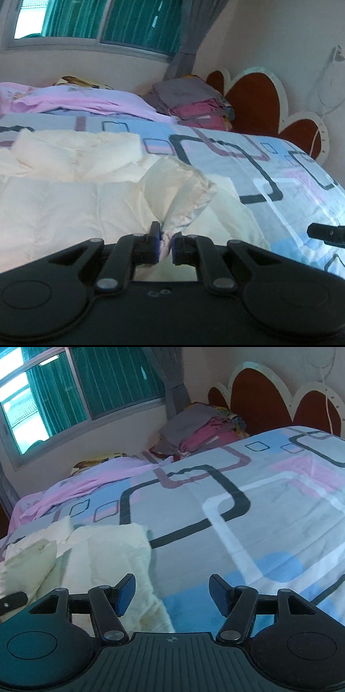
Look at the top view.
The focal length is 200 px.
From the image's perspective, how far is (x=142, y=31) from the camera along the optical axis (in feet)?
4.779

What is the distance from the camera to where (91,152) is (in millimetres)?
294

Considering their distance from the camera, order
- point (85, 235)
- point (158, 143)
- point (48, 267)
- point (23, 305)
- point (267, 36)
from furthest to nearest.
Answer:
point (267, 36) > point (158, 143) > point (85, 235) > point (48, 267) > point (23, 305)

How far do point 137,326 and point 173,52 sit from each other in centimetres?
205.9

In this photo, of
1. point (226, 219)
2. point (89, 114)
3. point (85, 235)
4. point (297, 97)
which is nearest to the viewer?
point (85, 235)

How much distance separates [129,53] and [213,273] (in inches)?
73.77

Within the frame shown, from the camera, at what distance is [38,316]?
34 mm

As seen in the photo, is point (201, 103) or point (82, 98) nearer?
point (82, 98)

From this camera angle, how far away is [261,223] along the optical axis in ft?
1.073

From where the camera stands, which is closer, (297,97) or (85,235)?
(85,235)

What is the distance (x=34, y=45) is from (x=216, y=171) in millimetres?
1750

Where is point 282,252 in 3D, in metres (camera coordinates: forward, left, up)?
(0.279, -0.190, -0.134)

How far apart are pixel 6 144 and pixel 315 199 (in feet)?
2.613

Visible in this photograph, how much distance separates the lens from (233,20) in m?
1.573

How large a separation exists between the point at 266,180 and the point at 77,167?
17.28 inches

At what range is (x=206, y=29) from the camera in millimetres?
1548

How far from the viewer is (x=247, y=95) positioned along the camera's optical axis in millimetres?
1454

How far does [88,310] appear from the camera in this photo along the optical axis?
4.3 cm

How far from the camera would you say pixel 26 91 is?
0.725 m

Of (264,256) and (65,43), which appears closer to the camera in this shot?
(264,256)

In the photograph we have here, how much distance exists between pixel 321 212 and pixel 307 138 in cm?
82.7

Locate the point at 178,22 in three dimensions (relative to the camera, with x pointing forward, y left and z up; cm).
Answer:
(151.2, -7.2, 146.1)

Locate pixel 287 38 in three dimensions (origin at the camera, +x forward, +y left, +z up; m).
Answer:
(1.103, -0.919, 1.075)
